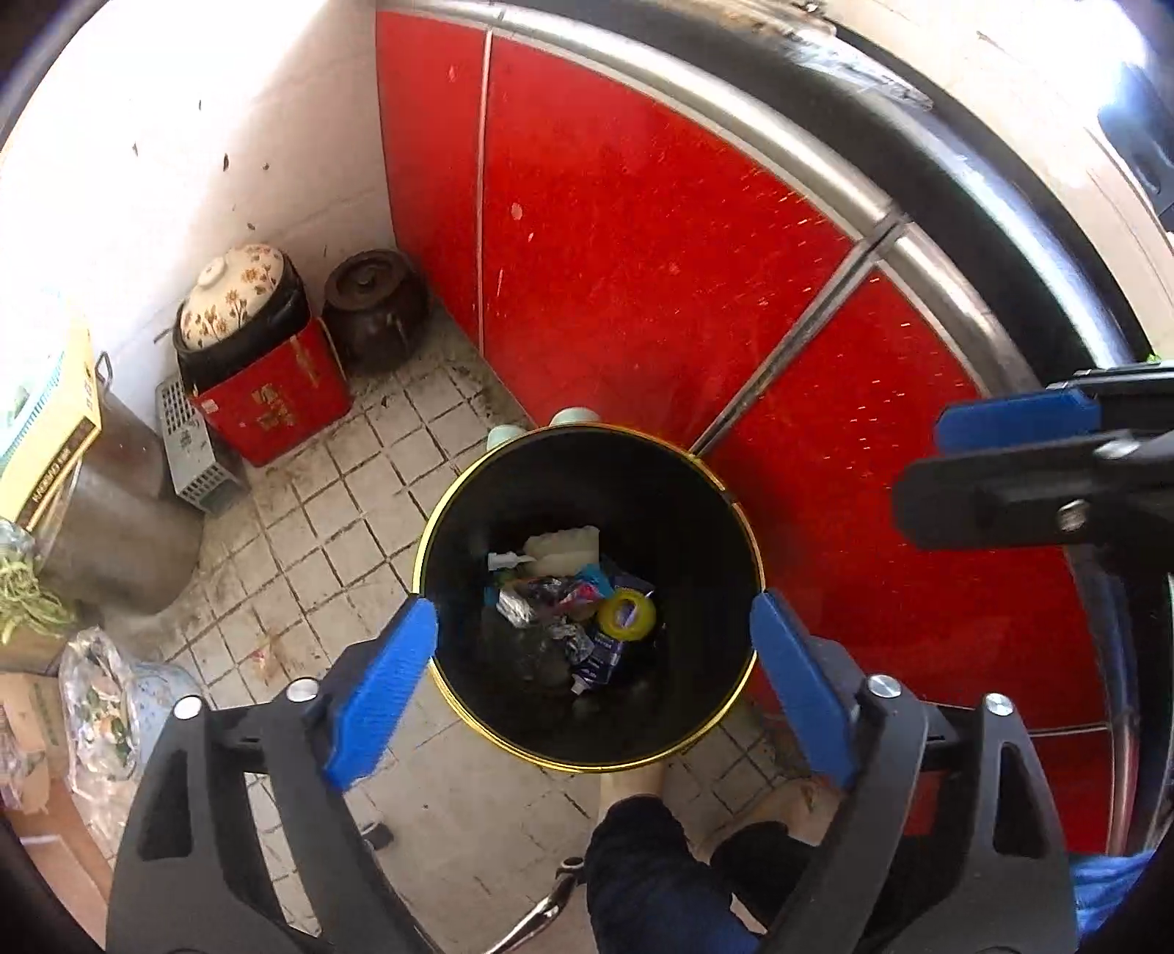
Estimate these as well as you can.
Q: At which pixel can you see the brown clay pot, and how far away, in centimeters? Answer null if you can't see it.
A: (376, 305), 69 centimetres
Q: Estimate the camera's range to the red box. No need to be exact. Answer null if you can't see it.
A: Its depth is about 65 centimetres.
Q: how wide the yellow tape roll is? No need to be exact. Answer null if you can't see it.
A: About 6 centimetres.
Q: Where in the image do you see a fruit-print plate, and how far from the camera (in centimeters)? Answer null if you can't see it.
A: null
